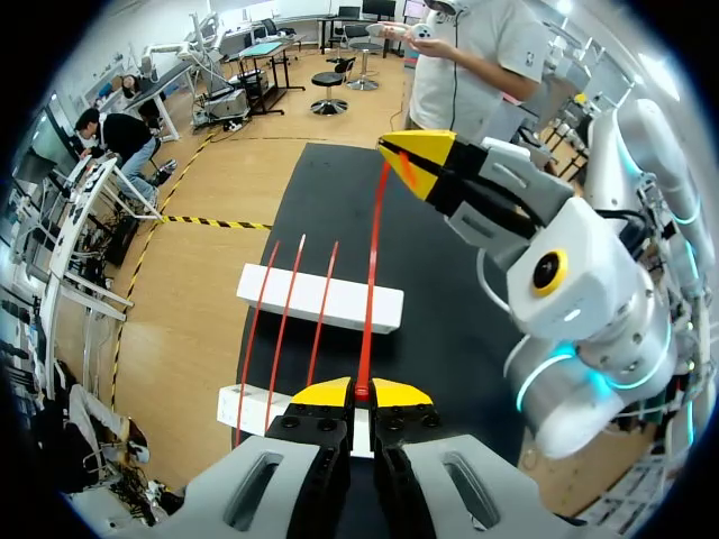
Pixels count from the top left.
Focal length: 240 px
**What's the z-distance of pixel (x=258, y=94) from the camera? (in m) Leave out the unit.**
1.758

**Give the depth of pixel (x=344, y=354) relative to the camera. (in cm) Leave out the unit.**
45.4

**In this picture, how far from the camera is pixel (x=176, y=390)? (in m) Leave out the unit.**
0.986

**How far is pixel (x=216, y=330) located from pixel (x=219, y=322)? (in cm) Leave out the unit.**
5.1

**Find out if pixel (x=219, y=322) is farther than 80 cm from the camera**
Yes.

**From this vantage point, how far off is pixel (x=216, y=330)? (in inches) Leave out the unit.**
45.1

